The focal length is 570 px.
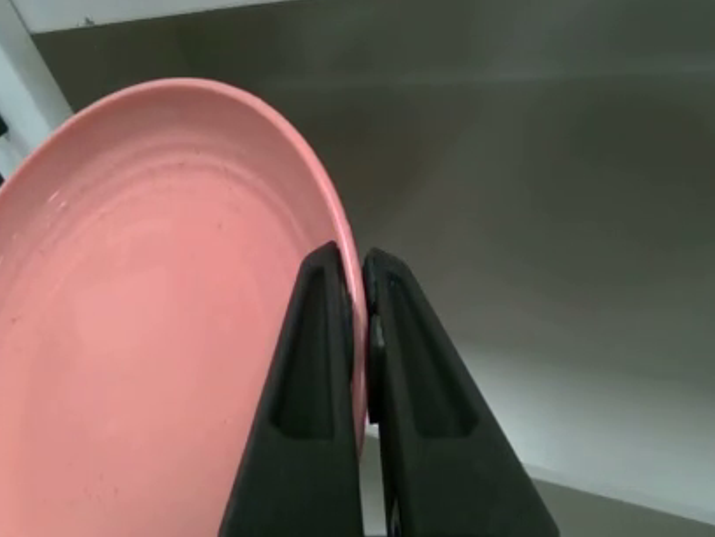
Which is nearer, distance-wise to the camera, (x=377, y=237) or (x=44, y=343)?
(x=44, y=343)

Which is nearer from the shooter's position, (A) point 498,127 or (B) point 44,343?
(B) point 44,343

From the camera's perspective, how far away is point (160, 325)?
15.7 cm

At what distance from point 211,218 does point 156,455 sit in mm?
65

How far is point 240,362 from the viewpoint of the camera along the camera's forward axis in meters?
0.142

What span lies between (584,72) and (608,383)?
1.250ft

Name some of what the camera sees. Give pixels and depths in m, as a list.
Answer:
- plate [123, 332]: 0.162 m

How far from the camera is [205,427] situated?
14.3 centimetres

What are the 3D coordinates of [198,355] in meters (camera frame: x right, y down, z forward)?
(-0.042, 0.023, 0.149)

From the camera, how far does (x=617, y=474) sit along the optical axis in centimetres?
33.7

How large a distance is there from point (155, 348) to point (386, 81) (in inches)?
23.82

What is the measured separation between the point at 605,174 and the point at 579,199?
0.036 metres

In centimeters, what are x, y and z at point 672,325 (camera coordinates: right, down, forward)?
(20.6, 3.8, 39.0)

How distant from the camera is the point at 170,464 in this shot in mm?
145

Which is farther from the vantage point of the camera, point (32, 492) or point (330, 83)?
point (330, 83)

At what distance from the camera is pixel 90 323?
16.8 centimetres

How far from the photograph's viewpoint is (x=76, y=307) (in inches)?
6.74

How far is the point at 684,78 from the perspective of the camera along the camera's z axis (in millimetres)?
567
